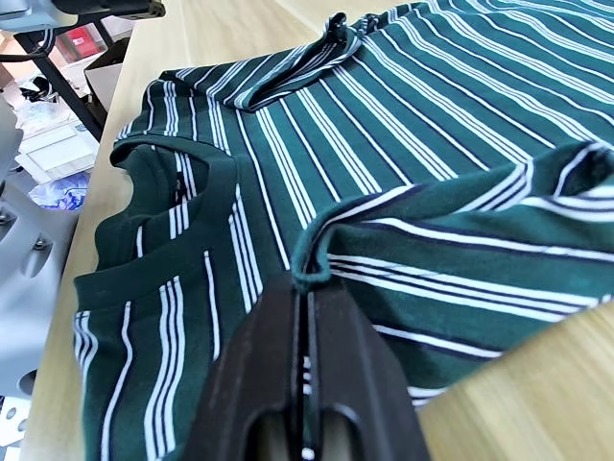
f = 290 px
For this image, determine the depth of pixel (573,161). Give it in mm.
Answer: about 116 millimetres
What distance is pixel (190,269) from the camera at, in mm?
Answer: about 137 millimetres
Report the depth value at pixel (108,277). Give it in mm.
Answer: about 130 millimetres
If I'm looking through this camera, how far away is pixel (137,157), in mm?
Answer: about 203 millimetres
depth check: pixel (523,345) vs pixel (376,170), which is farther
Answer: pixel (376,170)
